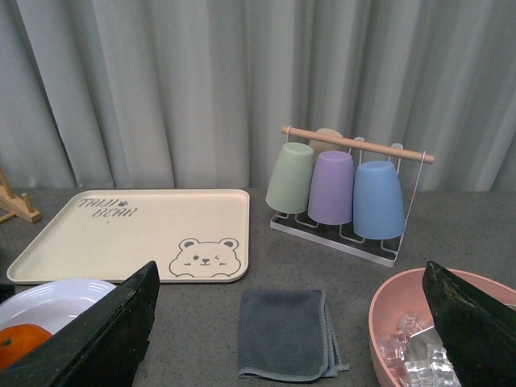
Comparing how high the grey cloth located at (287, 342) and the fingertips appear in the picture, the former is lower.
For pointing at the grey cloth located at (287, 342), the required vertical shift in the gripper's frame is down.
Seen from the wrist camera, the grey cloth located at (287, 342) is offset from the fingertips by 2.7cm right.
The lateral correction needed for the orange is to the left.
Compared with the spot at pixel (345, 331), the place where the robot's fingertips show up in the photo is higher.
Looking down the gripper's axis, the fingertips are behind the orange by 14.1cm.
